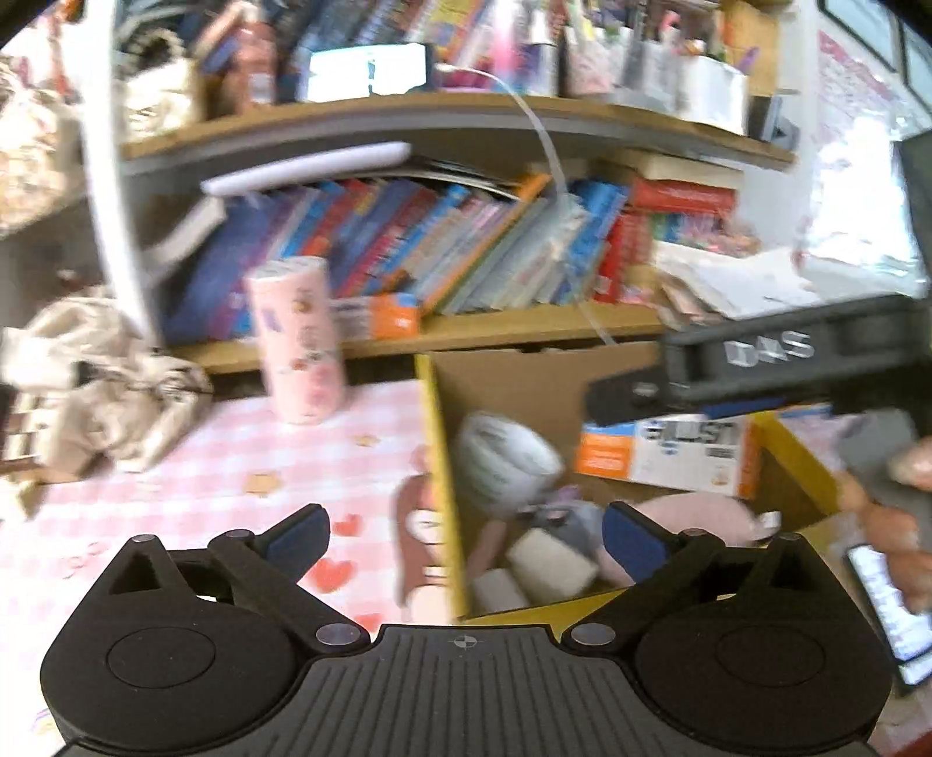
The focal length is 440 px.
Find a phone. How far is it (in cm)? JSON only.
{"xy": [370, 69], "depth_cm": 37.2}
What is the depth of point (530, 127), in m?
0.490
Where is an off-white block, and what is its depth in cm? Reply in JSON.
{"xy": [551, 571], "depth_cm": 25.1}
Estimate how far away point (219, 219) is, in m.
0.412
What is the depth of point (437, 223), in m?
0.512
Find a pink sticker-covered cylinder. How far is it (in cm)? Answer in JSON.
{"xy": [289, 298], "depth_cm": 37.1}
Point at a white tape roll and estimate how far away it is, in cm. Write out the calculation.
Location: (502, 461)
Endpoints: (457, 439), (542, 492)
Size in pixels = √((542 - 457)² + (492 - 439)²) = 100 px
Actual size ≈ 7.2 cm
Depth = focal length · actual size / size in pixels = 440 · 7.2 / 100 = 31.7 cm
